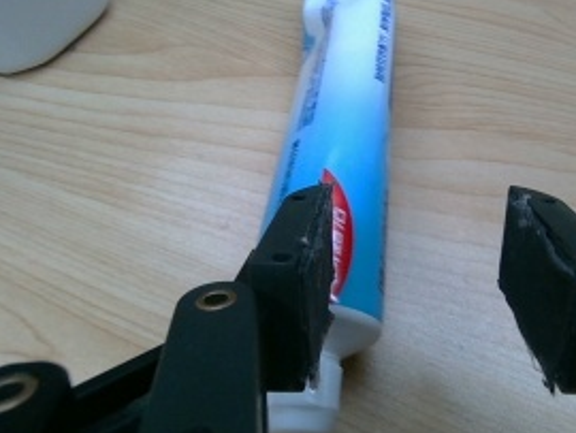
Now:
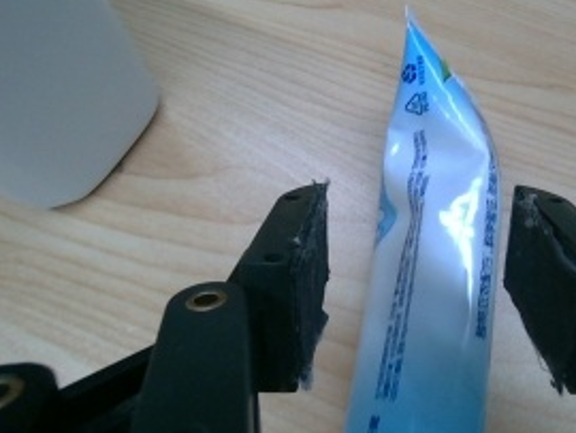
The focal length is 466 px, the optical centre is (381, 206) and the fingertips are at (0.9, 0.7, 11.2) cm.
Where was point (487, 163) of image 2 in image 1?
out of view
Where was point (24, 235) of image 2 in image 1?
out of view
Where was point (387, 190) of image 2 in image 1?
[307, 29]
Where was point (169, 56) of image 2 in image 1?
out of view
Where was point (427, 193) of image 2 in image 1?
[336, 9]
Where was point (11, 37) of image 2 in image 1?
out of view
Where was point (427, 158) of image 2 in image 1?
out of view
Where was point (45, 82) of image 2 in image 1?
out of view
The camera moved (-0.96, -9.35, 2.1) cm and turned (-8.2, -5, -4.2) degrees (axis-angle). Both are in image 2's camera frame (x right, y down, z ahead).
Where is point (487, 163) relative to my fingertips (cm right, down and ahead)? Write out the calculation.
Same point in image 1: out of view, so can't triangulate
Depth ≈ 13.7 cm
Right of the camera = (x - centre x) × depth / focal length = (487 - 381) × 13.7 / 466 = 3.1 cm
Down from the camera = (y - centre y) × depth / focal length = (163 - 206) × 13.7 / 466 = -1.3 cm
Offset = (right, down, depth) - fingertips = (3.1, -1.3, 13.7) - (0.9, 0.7, 11.2) = (2.2, -2.0, 2.5) cm
Between the fingers? no
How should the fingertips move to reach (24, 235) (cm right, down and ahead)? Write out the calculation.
Same point in image 1: out of view, so can't triangulate
Depth ≈ 16.9 cm
Right of the camera ≈ -13.1 cm
Down from the camera ≈ 1.1 cm
Offset = (right, down, depth) - fingertips = (-13.1, 1.1, 16.9) - (0.9, 0.7, 11.2) = (-14.0, 0.4, 5.7) cm
Between the fingers? no
